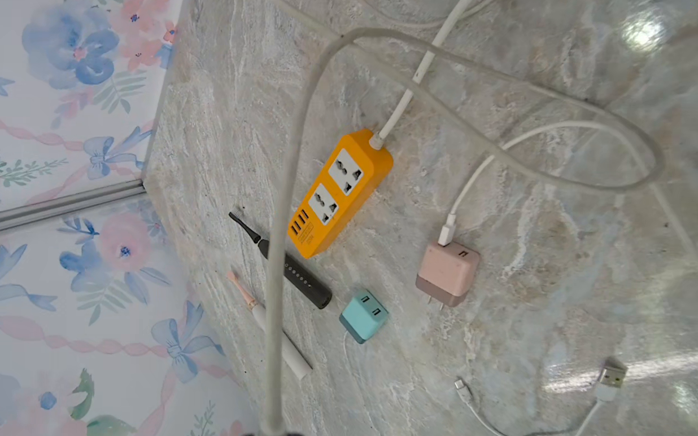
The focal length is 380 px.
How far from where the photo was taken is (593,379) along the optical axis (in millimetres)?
326

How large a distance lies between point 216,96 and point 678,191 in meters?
0.52

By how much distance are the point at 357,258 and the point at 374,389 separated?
0.17m

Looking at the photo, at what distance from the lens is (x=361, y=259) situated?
0.45 meters

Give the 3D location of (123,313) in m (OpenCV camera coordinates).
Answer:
(-0.499, 0.197, 0.755)

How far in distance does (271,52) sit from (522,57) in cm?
27.7

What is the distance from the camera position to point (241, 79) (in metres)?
0.51

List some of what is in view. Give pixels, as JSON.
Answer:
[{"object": "loose cable", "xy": [611, 374]}]

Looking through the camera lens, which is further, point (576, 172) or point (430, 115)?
point (430, 115)

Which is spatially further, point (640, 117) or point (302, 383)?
point (302, 383)

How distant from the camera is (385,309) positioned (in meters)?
0.44

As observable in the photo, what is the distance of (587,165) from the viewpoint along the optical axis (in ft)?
0.97

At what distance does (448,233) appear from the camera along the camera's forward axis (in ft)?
1.17

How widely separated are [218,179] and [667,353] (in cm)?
55.7

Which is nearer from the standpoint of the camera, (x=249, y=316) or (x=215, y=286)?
(x=249, y=316)

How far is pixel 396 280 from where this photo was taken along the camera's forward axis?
424 mm

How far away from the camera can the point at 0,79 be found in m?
0.48

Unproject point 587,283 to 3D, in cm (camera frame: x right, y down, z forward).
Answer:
(17.0, 4.6, 31.4)
